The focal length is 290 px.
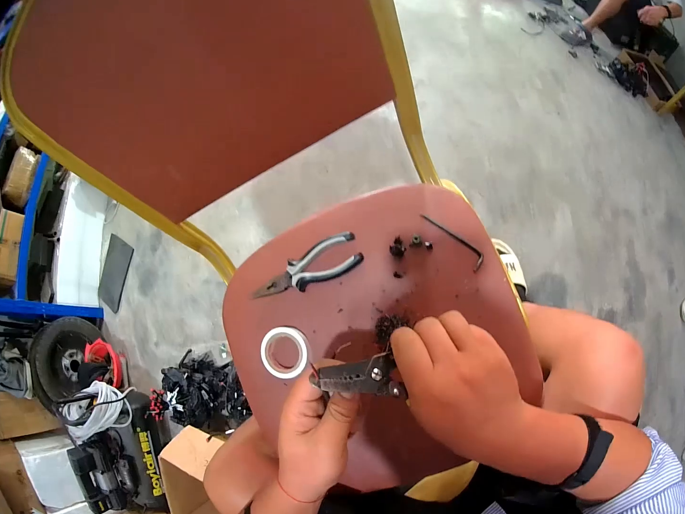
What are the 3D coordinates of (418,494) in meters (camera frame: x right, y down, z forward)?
(0.143, 0.480, 0.432)

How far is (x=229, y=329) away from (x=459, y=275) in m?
0.32

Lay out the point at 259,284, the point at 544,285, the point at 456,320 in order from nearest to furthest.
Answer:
1. the point at 456,320
2. the point at 259,284
3. the point at 544,285

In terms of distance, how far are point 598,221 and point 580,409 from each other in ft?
2.47

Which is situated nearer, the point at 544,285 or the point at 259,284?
the point at 259,284

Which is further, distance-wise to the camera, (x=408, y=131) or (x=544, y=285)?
(x=544, y=285)

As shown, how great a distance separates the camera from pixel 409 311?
33.4 cm

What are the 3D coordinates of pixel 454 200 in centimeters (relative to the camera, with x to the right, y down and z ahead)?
(14.5, -7.5, 35.6)

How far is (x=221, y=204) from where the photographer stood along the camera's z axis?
97.3 cm

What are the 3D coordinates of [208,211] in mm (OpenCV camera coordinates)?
(-489, -169, 978)

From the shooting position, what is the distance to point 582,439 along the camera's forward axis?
0.464ft

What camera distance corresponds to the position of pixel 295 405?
21.3cm

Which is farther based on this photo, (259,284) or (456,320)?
(259,284)

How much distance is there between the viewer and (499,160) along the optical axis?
77.1cm

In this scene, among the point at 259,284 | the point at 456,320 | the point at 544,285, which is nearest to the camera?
the point at 456,320

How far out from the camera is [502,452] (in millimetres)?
161

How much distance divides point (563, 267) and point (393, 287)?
25.67 inches

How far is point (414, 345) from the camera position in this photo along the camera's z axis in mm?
204

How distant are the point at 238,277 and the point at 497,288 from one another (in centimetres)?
35.1

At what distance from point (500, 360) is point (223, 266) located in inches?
16.84

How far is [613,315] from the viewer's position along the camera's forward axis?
59.2 centimetres

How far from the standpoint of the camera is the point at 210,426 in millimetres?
800

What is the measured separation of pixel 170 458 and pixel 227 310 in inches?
22.62
